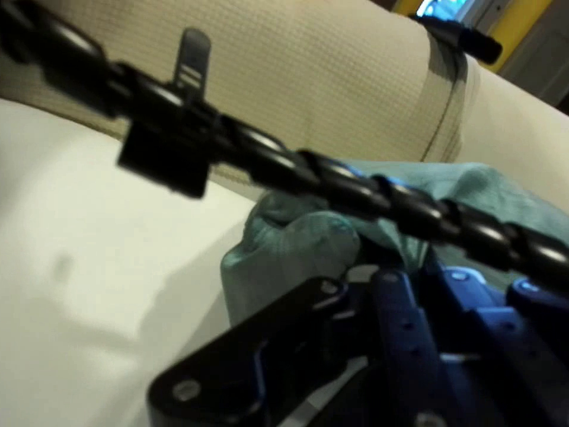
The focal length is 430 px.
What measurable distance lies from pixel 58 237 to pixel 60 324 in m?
0.070

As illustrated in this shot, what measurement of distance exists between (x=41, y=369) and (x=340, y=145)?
0.336m

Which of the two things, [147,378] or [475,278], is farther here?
[147,378]

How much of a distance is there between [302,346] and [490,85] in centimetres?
51.6

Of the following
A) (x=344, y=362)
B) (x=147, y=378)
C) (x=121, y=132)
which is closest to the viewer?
(x=344, y=362)

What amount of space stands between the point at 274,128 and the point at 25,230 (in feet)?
0.793

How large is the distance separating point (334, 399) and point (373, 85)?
16.46 inches

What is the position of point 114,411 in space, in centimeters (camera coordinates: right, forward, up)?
(-9.1, 24.2, -10.7)

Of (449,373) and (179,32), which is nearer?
(449,373)

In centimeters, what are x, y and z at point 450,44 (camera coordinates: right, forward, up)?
(18.6, 47.4, 18.9)

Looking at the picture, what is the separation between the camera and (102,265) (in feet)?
1.015

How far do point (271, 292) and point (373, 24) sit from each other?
1.245 ft

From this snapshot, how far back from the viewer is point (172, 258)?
342mm

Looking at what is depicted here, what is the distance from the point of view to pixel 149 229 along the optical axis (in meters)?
0.354

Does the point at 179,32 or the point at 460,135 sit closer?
the point at 179,32

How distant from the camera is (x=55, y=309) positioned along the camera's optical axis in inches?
10.69

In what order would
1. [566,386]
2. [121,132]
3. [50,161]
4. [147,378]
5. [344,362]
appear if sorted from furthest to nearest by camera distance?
[121,132] → [50,161] → [147,378] → [344,362] → [566,386]

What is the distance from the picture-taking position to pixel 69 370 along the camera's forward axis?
0.816ft

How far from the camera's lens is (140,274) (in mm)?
317

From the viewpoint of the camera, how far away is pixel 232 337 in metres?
0.101

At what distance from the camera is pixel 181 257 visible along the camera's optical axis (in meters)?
0.347

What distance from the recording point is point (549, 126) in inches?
21.26

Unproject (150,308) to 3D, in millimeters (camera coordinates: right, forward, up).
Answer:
(-90, 300, -64)
